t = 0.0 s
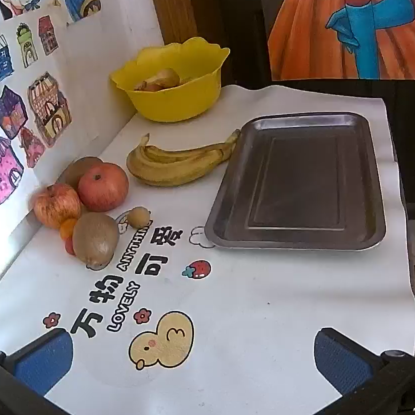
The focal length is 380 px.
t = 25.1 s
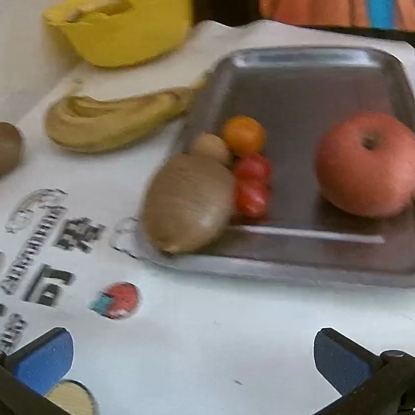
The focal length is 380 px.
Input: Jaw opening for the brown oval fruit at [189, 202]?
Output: 0.053 m
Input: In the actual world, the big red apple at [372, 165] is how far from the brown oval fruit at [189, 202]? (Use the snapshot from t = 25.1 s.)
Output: 0.110 m
